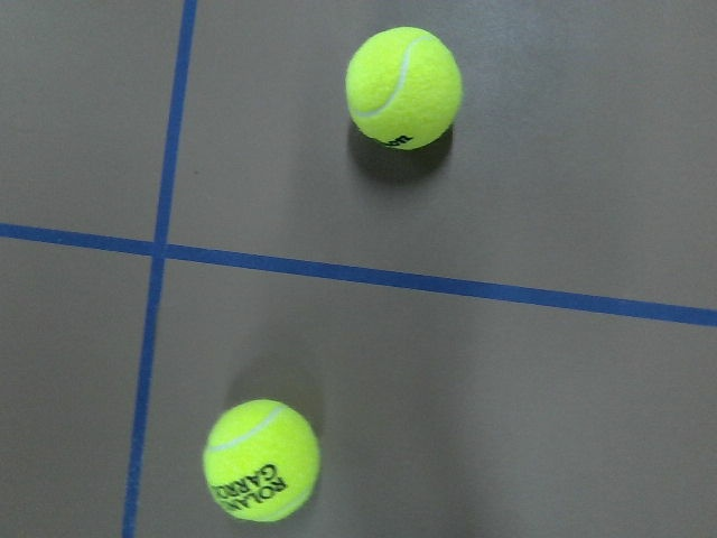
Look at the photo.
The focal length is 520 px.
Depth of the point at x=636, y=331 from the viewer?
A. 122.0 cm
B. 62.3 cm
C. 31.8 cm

C.

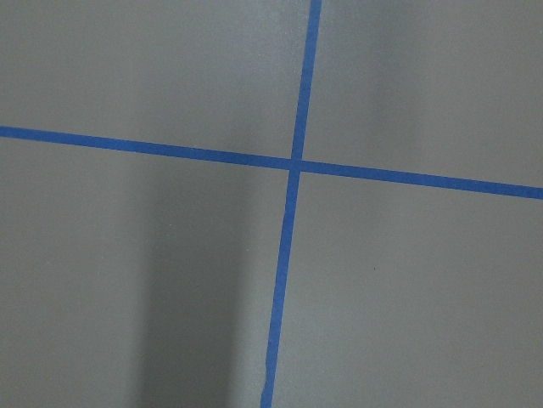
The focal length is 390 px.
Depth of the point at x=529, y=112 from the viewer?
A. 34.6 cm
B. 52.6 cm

A.

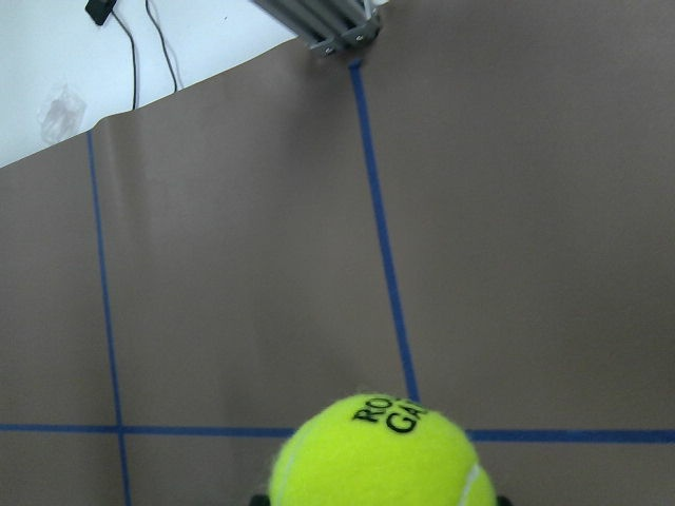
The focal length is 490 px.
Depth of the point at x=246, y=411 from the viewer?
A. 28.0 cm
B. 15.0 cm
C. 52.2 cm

C.

